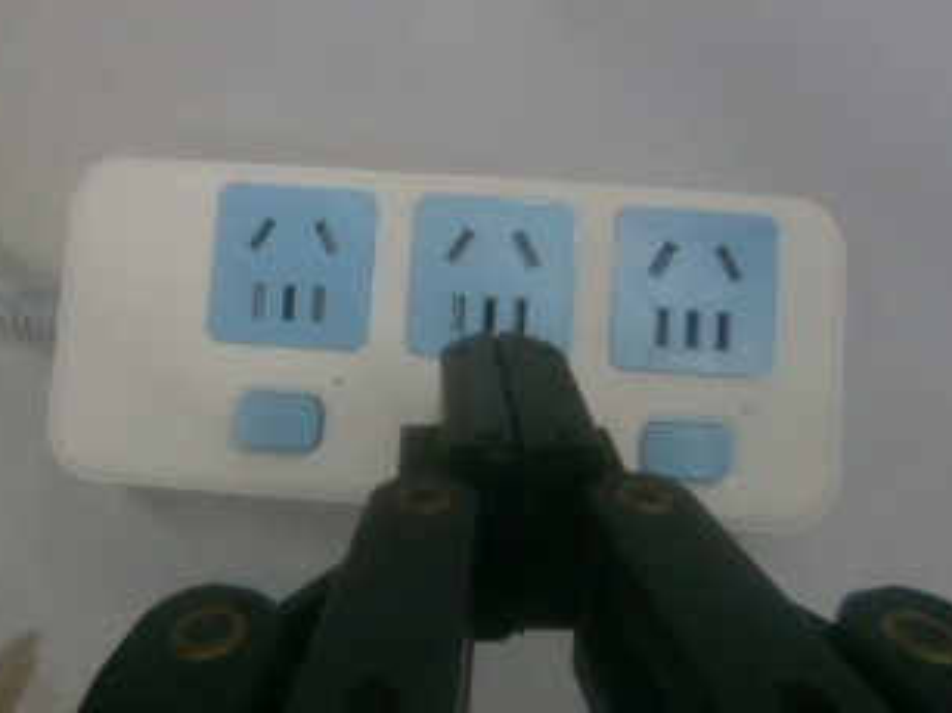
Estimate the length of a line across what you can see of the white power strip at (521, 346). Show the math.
Actual size ≈ 16.2 cm
Endpoints: (61, 314), (837, 368)
Size in the image = sqrt((837 - 61)^2 + (368 - 314)^2) = 778 px
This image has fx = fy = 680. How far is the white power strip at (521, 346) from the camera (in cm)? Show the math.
Distance = focal length * actual size / size in the image = 680 * 16.2 / 778 = 14.2 cm
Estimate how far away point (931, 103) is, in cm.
17.1
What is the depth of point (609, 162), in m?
0.171
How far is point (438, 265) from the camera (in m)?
0.140
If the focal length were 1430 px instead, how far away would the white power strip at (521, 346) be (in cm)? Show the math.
Distance = focal length * actual size / size in the image = 1430 * 16.2 / 778 = 29.8 cm
